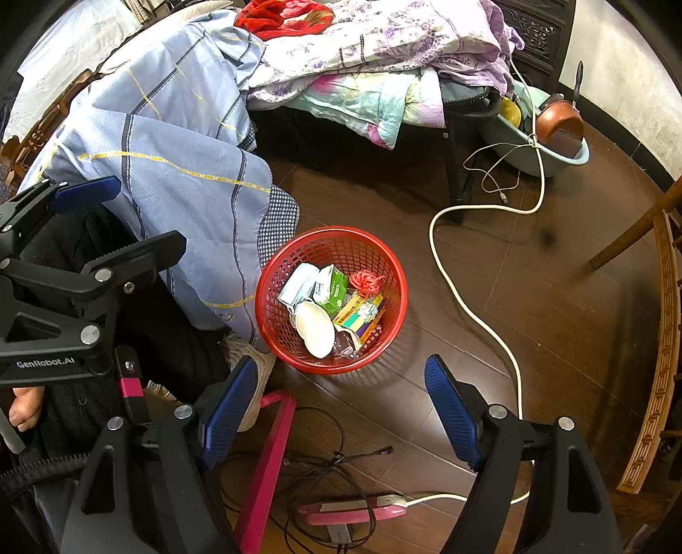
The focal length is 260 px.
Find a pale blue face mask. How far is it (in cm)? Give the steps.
Position in the image: (297, 289)
Endpoints: (287, 307), (314, 265)
Apparent size = √((314 − 287)² + (307 − 265)²) = 50 px
Physical size ≈ 7.7 cm
Distance from the camera = focal length × physical size ÷ apparent size = 260 × 7.7 ÷ 50 = 40.0 cm
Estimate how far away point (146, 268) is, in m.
0.091
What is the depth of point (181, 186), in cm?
21.4
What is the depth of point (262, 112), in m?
0.546
